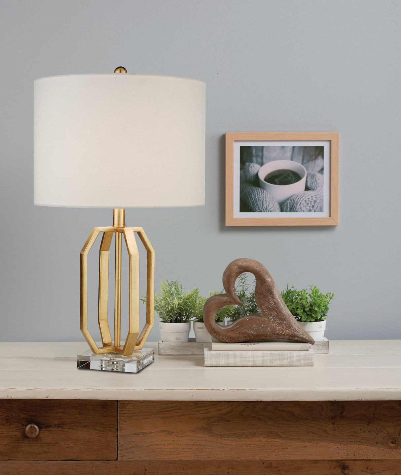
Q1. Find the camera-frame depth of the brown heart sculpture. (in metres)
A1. 1.51 meters

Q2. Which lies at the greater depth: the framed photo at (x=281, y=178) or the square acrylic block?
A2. the framed photo

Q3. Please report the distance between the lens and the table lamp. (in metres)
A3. 1.36 meters

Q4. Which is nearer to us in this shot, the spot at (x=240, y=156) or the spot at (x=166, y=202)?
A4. the spot at (x=166, y=202)

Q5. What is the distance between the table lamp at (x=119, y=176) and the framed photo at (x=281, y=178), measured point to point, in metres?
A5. 0.56 meters

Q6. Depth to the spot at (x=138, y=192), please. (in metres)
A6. 1.37 meters

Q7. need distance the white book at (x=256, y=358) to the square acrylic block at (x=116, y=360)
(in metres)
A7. 0.29 meters

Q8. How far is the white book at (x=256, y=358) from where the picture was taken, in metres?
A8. 1.50 meters

